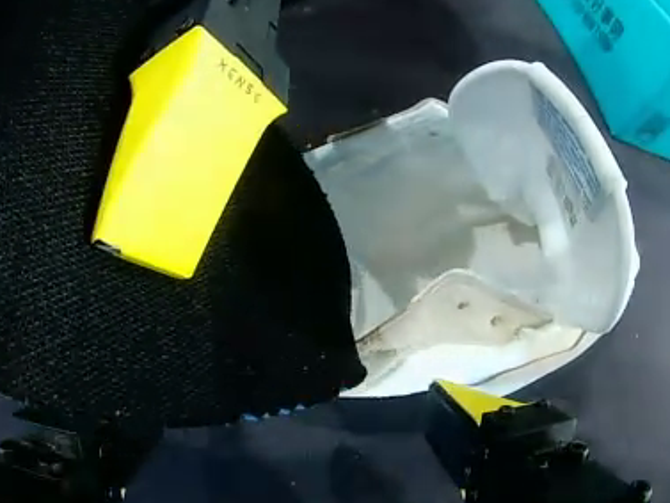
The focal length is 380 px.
Depth of pixel [233, 274] from the viewer?
A. 7.4 centimetres B. 4.4 centimetres C. 2.6 centimetres
Answer: A
Range to pixel [560, 425]?
A. 1.6 centimetres B. 3.3 centimetres C. 13.2 centimetres D. 6.6 centimetres
Answer: D
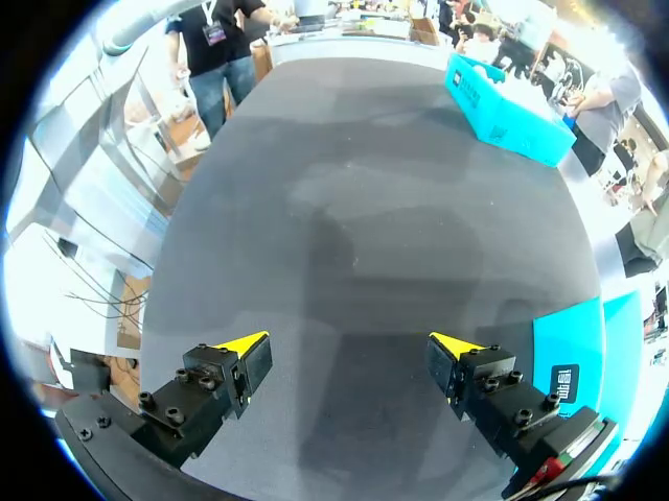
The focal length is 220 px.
Depth of pixel [310, 389] from the viewer?
A. 22.5 centimetres B. 33.0 centimetres
Answer: A
Range to pixel [424, 371]?
A. 23.4 centimetres B. 43.3 centimetres
Answer: A
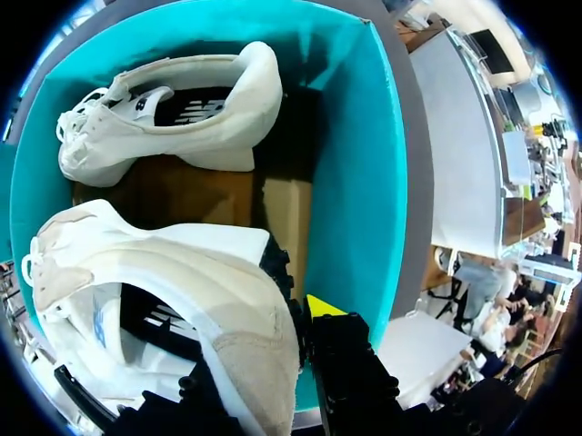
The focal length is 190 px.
Depth of pixel [210, 156] from the viewer?
A. 33.3 centimetres B. 23.0 centimetres C. 16.0 centimetres
Answer: C
Range to pixel [323, 72]?
A. 9.3 centimetres B. 15.4 centimetres C. 25.3 centimetres D. 5.6 centimetres
Answer: B
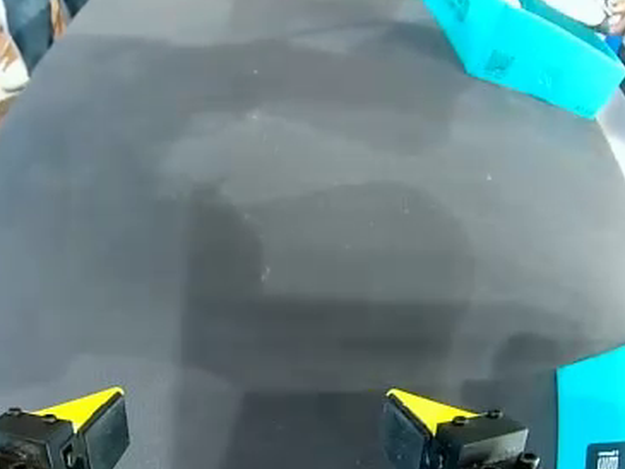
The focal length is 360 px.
Depth of pixel [127, 358] from the viewer?
A. 46.1 centimetres B. 90.6 centimetres C. 177.9 centimetres D. 23.5 centimetres
Answer: D
Range to pixel [158, 404]?
A. 32.6 centimetres B. 22.4 centimetres
Answer: B
